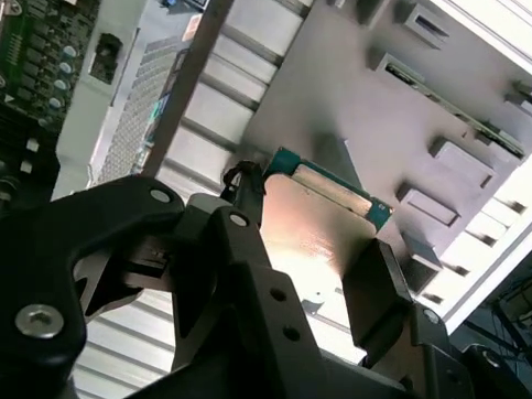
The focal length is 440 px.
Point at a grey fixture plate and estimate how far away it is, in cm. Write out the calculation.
Position in the image: (332, 90)
Endpoints: (294, 41), (496, 188)
Span in pixels = √((496 - 294)² + (188 - 41)²) = 250 px
Real span ≈ 21.2 cm
Distance from the camera = focal length · real span / span in pixels = 440 · 21.2 / 250 = 37.3 cm
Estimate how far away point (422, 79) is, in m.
0.319
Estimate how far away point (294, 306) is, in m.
0.088
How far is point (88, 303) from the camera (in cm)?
9.7
